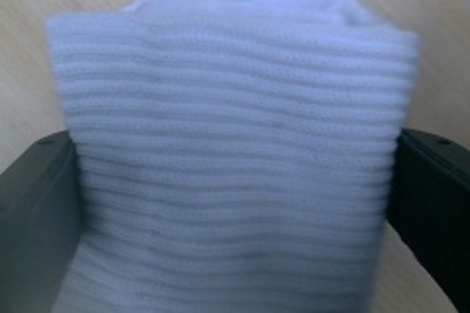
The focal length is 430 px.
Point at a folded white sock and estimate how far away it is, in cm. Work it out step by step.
Pixel: (228, 198)
Edge pixels: (77, 146), (394, 146)
Apparent span = 394 - 77 = 317 px
Physical span ≈ 6.6 cm
Distance = focal length · physical span / apparent span = 430 · 6.6 / 317 = 9.0 cm
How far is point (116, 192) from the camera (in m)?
0.091
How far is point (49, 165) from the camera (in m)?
0.080
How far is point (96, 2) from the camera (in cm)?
12.1
